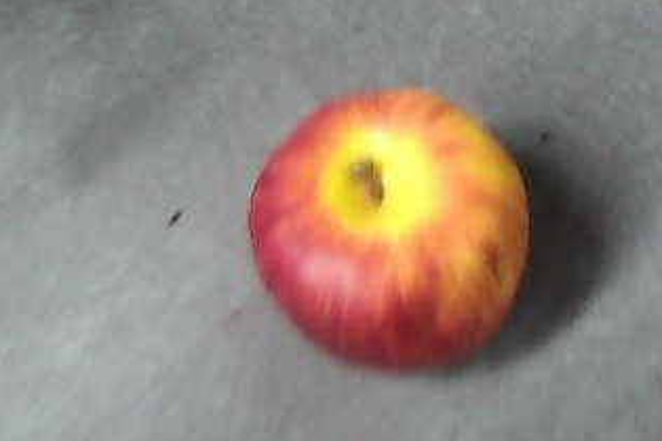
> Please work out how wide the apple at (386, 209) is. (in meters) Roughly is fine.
0.07
